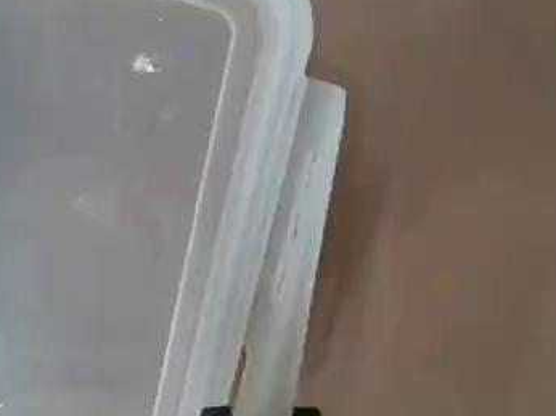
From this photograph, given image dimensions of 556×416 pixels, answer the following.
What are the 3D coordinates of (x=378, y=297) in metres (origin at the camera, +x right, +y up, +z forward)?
(0.041, -0.037, 0.253)

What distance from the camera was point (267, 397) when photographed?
0.155 m

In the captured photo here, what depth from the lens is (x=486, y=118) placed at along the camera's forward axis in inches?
9.24

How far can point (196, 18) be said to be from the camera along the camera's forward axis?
207 millimetres

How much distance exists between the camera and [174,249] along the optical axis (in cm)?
22.8

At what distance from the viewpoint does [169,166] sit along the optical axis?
0.221 m

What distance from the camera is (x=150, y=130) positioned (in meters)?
0.217

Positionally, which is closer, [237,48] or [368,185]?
[237,48]

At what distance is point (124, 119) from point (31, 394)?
0.110 metres

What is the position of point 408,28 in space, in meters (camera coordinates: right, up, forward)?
(0.048, 0.066, 0.229)

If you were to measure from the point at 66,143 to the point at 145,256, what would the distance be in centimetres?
4.8

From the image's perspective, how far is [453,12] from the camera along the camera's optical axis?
227mm

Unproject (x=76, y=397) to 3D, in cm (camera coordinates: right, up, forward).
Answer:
(-7.7, -7.2, 23.8)

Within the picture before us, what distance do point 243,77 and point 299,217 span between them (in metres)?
0.073

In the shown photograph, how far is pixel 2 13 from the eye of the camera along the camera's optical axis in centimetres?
20.0

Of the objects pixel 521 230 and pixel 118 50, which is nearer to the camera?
pixel 118 50

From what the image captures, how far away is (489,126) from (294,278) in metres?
0.119

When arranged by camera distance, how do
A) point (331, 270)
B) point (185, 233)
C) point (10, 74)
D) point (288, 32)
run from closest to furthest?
1. point (288, 32)
2. point (10, 74)
3. point (185, 233)
4. point (331, 270)

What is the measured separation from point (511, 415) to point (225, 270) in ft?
0.566

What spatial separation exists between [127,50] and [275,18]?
0.253ft

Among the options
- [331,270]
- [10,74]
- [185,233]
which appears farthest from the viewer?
[331,270]

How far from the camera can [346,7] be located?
8.97 inches

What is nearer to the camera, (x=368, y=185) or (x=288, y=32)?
(x=288, y=32)
